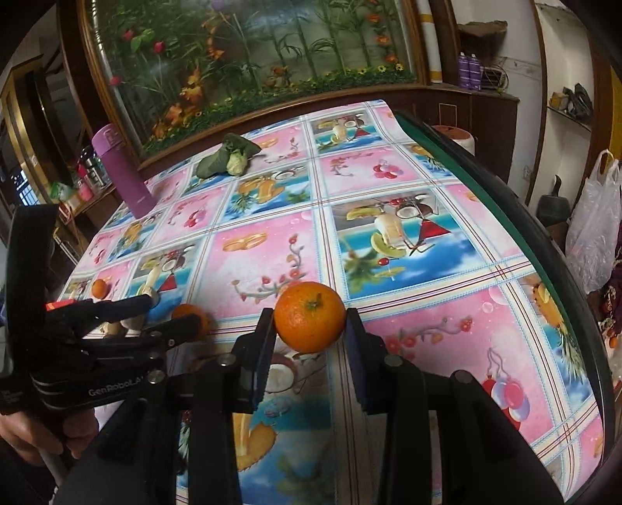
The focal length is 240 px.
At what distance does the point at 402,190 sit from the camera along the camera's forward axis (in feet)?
0.863

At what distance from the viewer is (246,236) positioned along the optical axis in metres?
0.270

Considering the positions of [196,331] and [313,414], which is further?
[196,331]

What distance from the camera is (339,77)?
1.006m

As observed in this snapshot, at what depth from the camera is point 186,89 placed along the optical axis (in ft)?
3.105

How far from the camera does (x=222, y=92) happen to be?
1035 millimetres

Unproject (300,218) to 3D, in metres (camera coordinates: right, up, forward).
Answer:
(-0.008, 0.042, 0.267)

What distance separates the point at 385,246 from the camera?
210 millimetres

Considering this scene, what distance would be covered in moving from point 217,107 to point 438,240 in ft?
4.513

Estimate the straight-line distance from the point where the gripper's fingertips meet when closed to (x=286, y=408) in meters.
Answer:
0.064

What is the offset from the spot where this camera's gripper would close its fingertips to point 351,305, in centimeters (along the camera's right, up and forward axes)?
(3.2, -0.1, 4.8)

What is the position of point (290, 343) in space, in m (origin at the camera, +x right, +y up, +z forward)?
(-0.008, -0.041, 0.106)

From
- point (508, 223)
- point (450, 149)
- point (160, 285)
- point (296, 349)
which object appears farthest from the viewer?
point (450, 149)

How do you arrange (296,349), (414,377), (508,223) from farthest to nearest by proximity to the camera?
1. (508,223)
2. (296,349)
3. (414,377)

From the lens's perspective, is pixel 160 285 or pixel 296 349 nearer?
pixel 296 349

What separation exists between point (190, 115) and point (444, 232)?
56.04 inches

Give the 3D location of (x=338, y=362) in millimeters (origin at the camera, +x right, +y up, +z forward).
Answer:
(20, -71, 148)

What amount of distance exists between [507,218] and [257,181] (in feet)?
1.184

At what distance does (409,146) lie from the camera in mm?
352

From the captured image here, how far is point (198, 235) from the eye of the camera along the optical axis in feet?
0.995

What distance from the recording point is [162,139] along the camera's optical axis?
114.5 centimetres

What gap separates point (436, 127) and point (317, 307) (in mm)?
1323

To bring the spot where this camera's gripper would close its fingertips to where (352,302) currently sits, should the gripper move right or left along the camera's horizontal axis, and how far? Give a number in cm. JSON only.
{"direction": "right", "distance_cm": 3.3}

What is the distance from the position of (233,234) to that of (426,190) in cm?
23.8

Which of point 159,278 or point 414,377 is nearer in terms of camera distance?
point 414,377

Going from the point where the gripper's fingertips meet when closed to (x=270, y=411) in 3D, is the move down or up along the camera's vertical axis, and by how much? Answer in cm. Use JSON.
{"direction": "down", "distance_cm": 6.5}

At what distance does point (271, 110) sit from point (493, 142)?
48.99 inches
